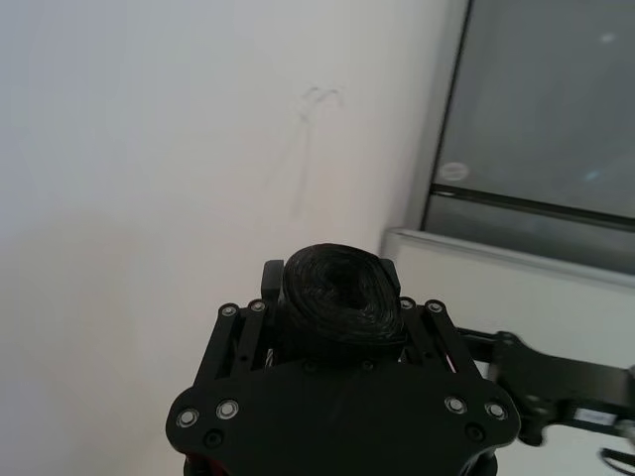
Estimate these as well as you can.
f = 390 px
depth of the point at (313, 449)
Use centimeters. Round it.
Around 10 centimeters.

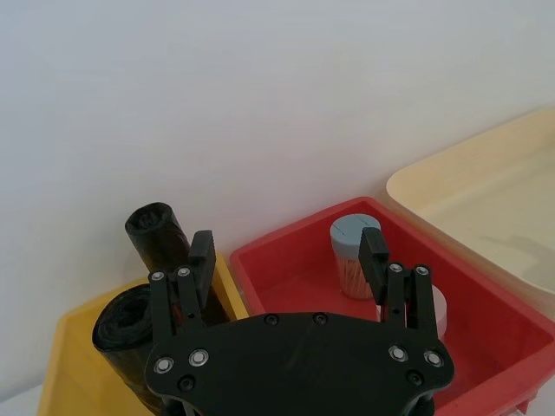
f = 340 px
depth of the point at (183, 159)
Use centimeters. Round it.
Around 33 centimeters.

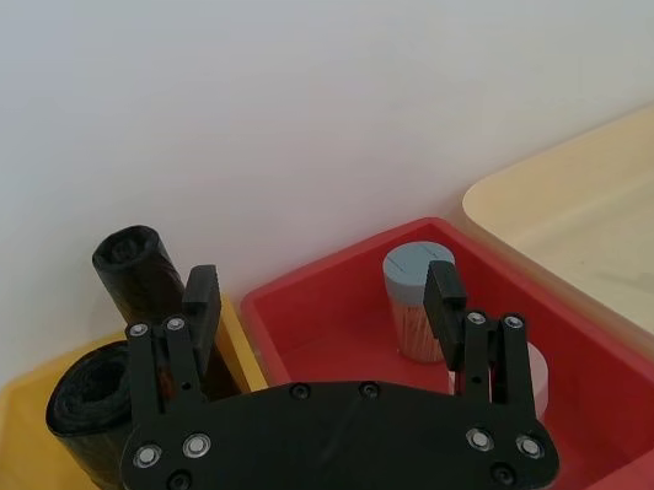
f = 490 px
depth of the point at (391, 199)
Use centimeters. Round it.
Around 43 centimeters.

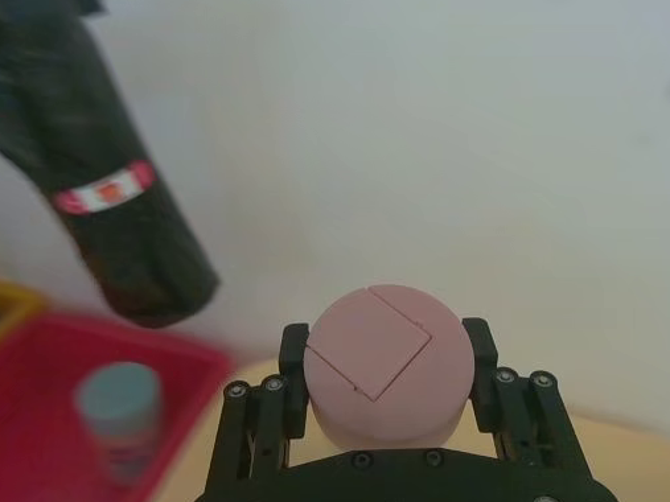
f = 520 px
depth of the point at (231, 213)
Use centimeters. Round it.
Around 38 centimeters.

